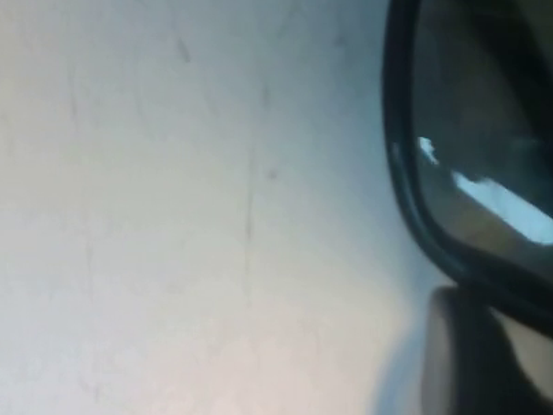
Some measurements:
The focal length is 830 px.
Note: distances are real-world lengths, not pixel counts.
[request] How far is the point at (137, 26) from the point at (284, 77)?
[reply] 2.5 cm
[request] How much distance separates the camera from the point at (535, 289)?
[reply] 12.6 cm
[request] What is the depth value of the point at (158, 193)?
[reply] 13.9 cm
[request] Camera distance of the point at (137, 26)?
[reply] 13.2 cm
